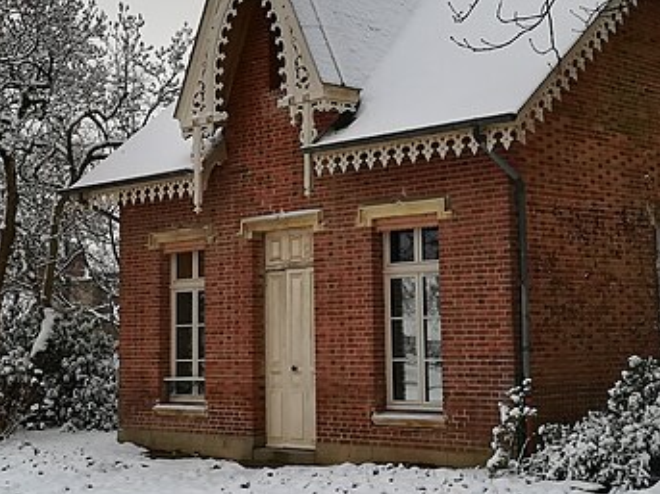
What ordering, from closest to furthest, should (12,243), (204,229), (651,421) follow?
(651,421)
(204,229)
(12,243)

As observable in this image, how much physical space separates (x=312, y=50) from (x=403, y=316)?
3.62 m

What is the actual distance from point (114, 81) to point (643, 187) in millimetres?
12517

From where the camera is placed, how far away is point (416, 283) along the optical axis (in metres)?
14.2

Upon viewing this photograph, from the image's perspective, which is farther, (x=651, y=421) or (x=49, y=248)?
(x=49, y=248)

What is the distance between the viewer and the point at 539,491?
37.0ft

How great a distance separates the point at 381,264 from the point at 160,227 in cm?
459

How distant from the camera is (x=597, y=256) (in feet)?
46.1

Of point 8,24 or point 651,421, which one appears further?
point 8,24

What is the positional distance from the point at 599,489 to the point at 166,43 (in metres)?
16.7

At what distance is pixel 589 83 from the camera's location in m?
14.3

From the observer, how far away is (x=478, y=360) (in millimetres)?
13168

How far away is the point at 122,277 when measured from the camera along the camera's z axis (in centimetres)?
1836

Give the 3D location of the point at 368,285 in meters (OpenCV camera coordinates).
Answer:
(0.49, 0.48, 14.40)

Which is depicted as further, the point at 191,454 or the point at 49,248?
the point at 49,248

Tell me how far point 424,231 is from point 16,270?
41.8 ft

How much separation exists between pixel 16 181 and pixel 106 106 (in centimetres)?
304

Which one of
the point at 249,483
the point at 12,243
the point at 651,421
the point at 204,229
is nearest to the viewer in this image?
the point at 651,421

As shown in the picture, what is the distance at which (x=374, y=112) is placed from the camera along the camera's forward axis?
46.8ft

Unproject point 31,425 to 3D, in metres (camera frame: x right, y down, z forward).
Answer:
(-5.58, 3.34, 21.57)

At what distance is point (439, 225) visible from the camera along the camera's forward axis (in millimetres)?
13759

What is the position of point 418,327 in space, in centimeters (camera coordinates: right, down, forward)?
(111, 101, 1420)

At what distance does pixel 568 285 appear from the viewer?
13597 millimetres
